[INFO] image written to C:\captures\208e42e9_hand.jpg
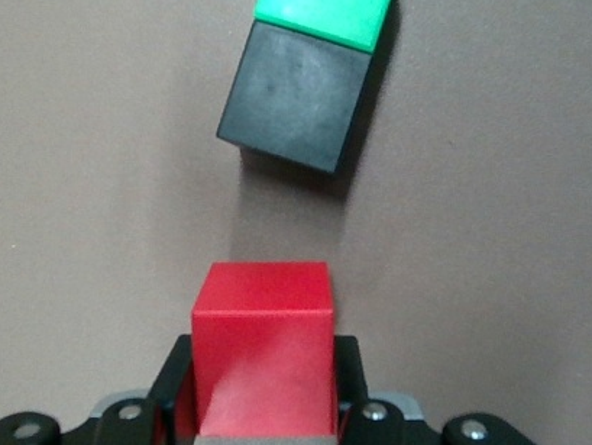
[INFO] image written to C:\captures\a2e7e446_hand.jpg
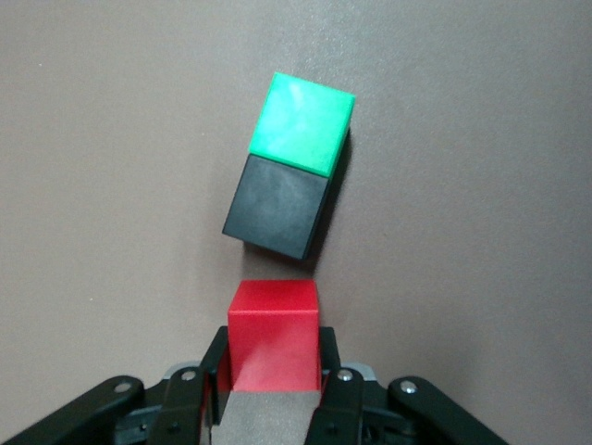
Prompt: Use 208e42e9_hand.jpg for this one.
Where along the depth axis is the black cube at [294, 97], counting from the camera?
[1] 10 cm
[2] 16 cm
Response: [2] 16 cm

